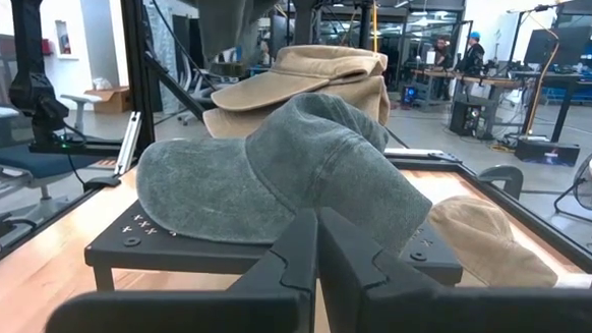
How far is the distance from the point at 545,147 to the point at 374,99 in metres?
4.227

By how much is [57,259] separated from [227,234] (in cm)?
32.3

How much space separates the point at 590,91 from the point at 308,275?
22.766 feet

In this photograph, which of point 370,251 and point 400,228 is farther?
point 400,228

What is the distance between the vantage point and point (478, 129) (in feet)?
15.382

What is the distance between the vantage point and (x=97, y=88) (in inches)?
191.74

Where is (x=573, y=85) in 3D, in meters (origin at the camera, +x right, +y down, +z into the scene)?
(3.152, -0.925, 3.793)

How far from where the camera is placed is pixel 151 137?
2.429ft

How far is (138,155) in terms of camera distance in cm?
72.4

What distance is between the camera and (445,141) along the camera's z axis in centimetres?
443.9

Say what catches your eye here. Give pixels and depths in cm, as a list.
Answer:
- tan hat (305, 72): 34.2 cm

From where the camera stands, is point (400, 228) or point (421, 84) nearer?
point (400, 228)

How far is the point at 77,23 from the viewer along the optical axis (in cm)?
445.8

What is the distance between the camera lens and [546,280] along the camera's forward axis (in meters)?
0.346

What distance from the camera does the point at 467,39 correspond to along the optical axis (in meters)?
5.124

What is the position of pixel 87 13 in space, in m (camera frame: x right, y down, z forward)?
(-2.945, -2.161, 4.539)

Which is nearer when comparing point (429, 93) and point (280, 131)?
point (280, 131)

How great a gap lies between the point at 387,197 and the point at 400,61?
596.7 centimetres
